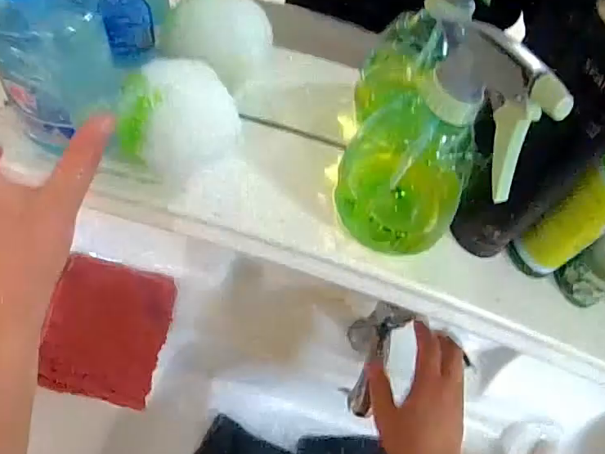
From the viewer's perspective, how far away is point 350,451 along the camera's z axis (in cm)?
65.5

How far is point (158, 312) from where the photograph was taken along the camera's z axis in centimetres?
53.8

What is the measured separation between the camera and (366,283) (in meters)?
0.371

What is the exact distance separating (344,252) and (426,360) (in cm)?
14.7

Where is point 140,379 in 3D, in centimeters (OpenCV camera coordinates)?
(-17.4, 16.5, 50.8)

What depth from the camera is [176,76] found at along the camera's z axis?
11.86 inches

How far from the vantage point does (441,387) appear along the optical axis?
1.338ft

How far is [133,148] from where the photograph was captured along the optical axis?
1.004 feet

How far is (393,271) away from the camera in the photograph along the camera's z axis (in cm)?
36.5

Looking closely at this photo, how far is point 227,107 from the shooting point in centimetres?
32.9

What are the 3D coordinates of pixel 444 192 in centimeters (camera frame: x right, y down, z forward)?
(10.5, -2.7, 36.2)

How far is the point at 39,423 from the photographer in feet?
1.463

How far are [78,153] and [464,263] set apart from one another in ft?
0.906

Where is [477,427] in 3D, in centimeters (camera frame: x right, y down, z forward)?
(24.5, 24.4, 60.1)
